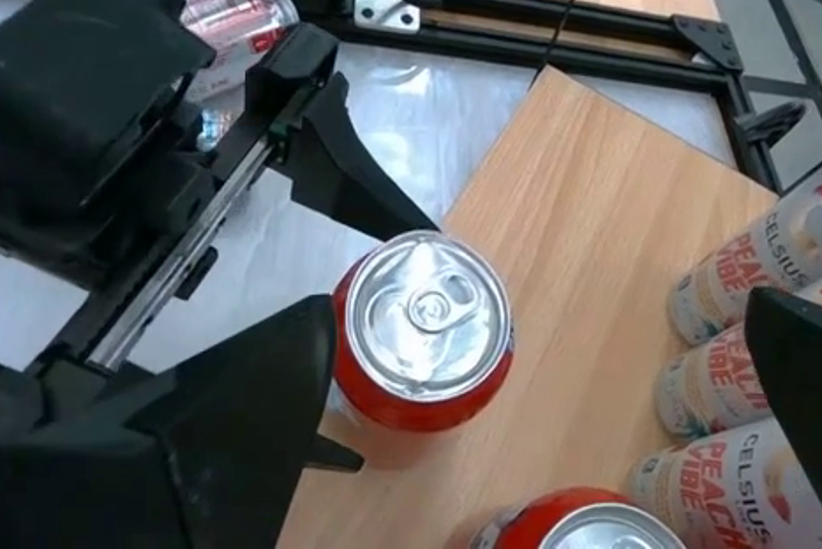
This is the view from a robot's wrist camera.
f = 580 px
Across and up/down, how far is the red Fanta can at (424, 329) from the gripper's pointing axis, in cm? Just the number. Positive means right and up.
-3, -3

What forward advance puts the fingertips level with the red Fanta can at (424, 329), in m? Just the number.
0.06

